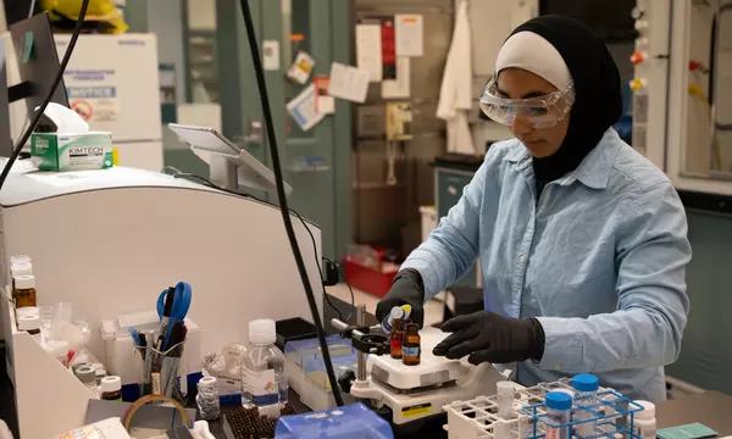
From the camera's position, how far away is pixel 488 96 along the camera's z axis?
63.1 inches

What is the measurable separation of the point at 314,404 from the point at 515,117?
2.29 ft

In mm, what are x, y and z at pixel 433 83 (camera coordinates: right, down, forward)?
(494, -992, 5570)

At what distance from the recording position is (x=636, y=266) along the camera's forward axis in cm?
144

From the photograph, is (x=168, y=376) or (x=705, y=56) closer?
(x=168, y=376)

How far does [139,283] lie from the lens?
1.57 m

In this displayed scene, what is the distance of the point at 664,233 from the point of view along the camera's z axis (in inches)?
56.8

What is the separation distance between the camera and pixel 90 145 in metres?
1.88

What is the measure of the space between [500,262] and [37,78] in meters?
1.26

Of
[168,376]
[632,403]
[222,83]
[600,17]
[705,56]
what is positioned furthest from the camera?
[222,83]

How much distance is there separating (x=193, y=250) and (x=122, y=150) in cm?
224

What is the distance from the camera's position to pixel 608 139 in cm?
162

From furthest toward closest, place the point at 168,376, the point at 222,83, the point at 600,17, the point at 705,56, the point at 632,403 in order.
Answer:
the point at 222,83, the point at 600,17, the point at 705,56, the point at 168,376, the point at 632,403

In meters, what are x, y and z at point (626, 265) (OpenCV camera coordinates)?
(0.50, 0.09, 1.46)

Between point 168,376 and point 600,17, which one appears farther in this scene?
point 600,17

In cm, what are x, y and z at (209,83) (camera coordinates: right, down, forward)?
(-101, -88, 493)

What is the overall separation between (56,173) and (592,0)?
115 inches

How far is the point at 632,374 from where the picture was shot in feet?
5.02

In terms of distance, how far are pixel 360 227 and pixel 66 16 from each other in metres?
2.64

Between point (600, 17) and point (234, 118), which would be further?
point (234, 118)

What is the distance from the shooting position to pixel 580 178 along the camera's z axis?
156 cm

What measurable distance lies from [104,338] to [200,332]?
0.19 meters

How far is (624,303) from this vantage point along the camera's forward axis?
144cm
